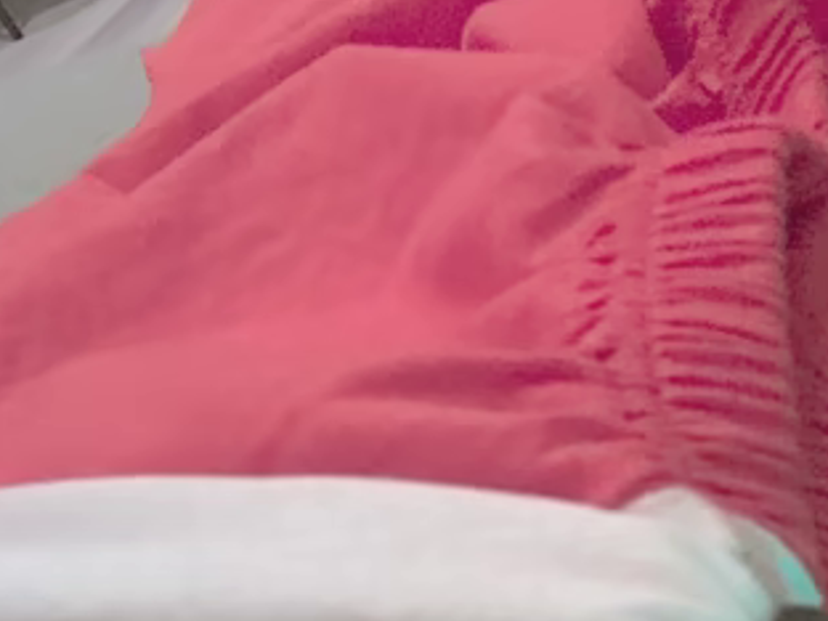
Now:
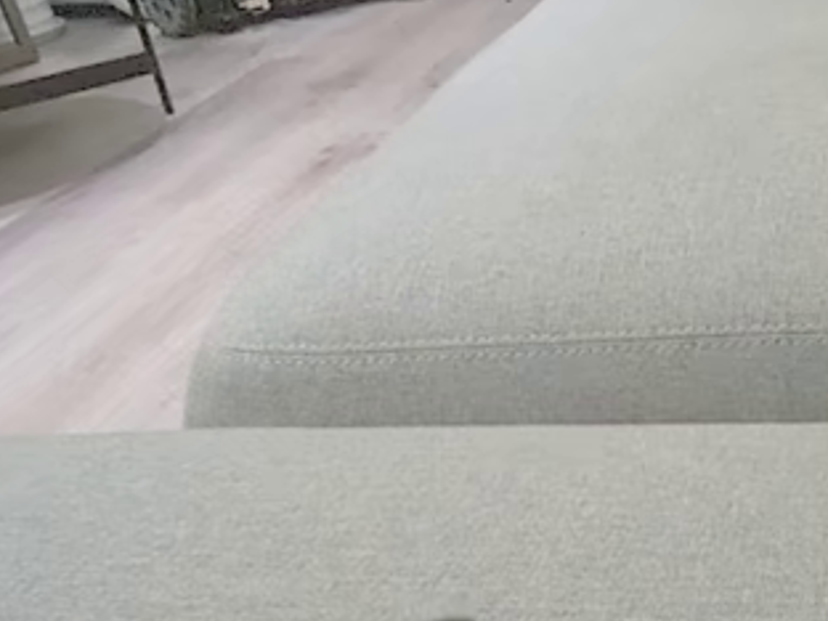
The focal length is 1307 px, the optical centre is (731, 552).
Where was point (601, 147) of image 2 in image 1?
out of view
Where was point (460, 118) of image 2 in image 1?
out of view
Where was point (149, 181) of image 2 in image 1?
out of view
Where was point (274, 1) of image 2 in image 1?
out of view
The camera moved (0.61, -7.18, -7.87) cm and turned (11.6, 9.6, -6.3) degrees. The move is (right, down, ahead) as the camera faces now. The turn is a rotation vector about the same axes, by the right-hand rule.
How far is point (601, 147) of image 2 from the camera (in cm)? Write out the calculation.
Same point in image 1: out of view, so can't triangulate
Estimated depth ≈ 75.6 cm
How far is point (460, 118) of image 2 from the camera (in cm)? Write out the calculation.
Same point in image 1: out of view, so can't triangulate
Estimated depth ≈ 87.5 cm
